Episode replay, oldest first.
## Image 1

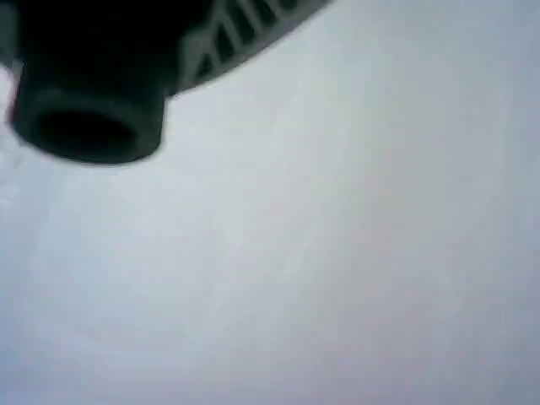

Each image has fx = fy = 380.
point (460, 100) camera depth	0.254 m
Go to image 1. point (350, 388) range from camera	0.283 m
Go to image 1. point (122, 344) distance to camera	0.280 m
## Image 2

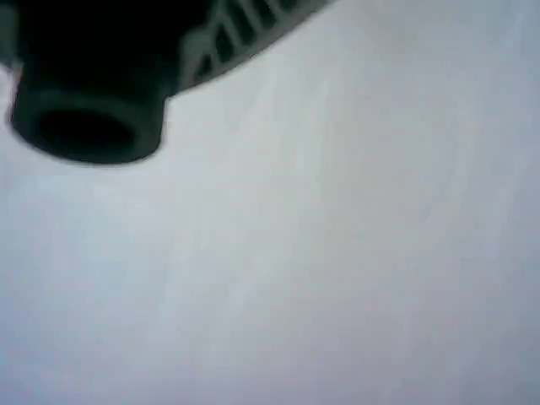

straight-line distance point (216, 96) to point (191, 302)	0.146 m
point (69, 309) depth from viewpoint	0.277 m
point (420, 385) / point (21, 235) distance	0.306 m
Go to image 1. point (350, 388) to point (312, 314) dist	0.064 m
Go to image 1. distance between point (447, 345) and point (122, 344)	0.236 m
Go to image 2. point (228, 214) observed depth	0.266 m
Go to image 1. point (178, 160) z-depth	0.261 m
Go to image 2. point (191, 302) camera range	0.276 m
